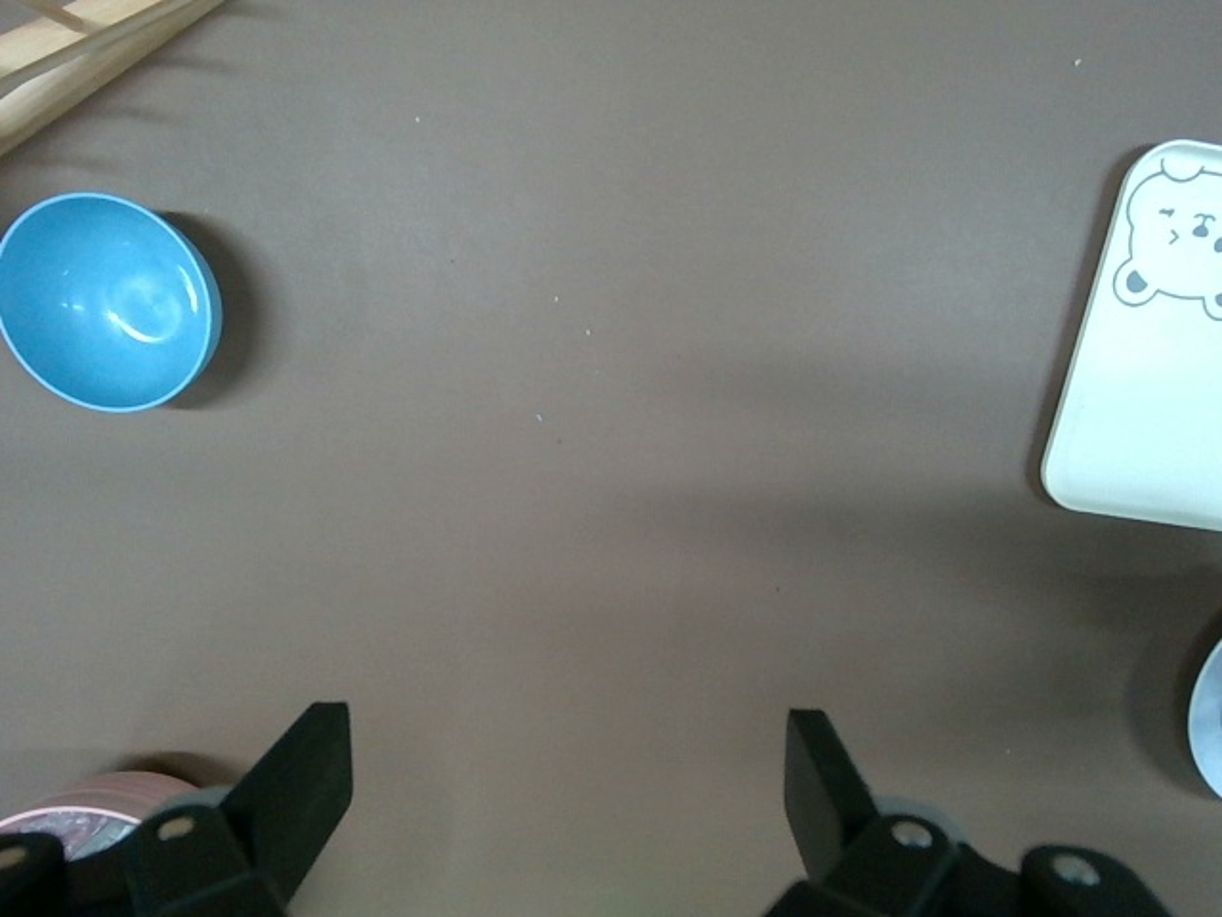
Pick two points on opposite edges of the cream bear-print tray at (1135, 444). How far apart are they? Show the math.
Real size ≈ 25.7 cm
Edges: (1132, 169), (1132, 516)
Size in the image = 516 - 169 = 347 px
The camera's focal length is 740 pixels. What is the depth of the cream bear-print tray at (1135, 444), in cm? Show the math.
Depth = focal length * real size / size in the image = 740 * 25.7 / 347 = 54.8 cm
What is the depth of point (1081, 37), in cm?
49.9
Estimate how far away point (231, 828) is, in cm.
10.8
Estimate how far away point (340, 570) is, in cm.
56.0
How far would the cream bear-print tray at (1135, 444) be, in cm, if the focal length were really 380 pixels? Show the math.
Depth = focal length * real size / size in the image = 380 * 25.7 / 347 = 28.1 cm
